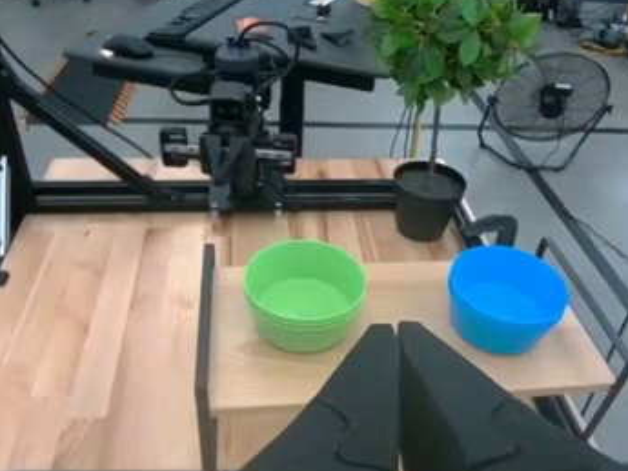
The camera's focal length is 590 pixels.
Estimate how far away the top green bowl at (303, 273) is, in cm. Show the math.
True size ≈ 12.1 cm
Opposite edges: (244, 282), (364, 282)
Size in the image = 364 − 244 = 120 px
Depth = focal length × true size / size in the image = 590 × 12.1 / 120 = 59.5 cm
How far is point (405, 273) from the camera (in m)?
0.69
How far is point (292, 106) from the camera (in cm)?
147.6
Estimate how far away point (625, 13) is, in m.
4.85
